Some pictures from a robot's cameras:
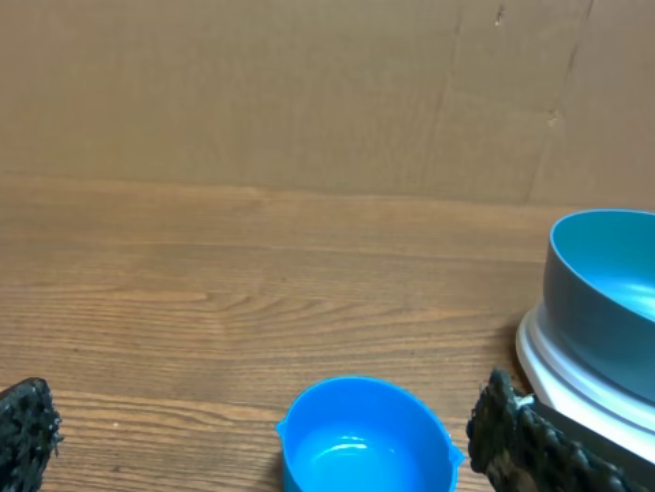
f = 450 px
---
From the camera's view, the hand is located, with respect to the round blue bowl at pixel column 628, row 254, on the left.
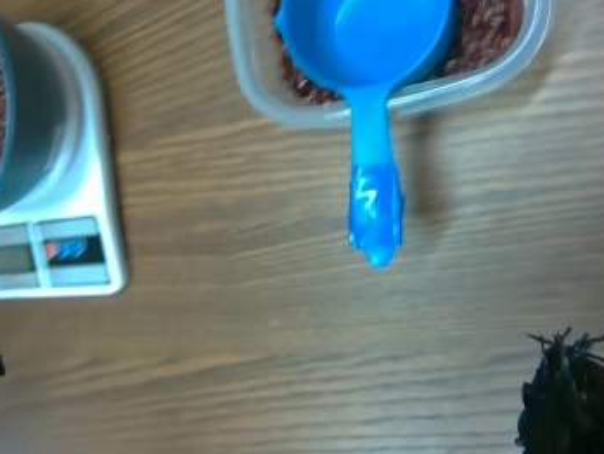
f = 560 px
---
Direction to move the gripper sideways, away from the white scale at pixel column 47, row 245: right.
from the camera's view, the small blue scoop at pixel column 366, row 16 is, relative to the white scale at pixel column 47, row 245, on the right.
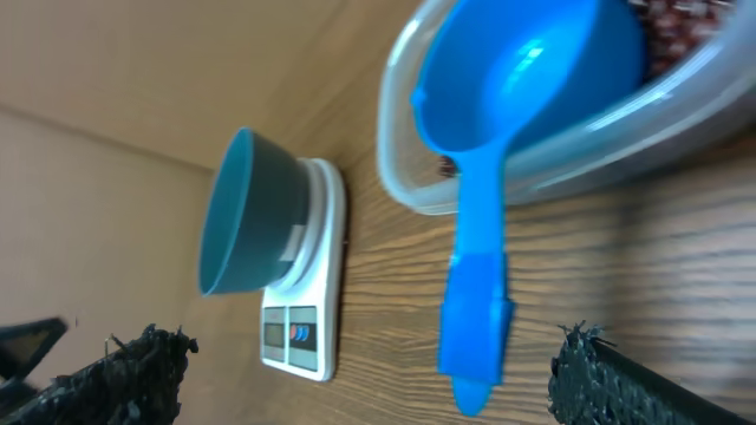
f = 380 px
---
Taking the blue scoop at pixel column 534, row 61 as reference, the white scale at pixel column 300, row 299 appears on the left side in the photo.
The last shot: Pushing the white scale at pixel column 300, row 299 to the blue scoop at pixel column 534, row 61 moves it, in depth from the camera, closer
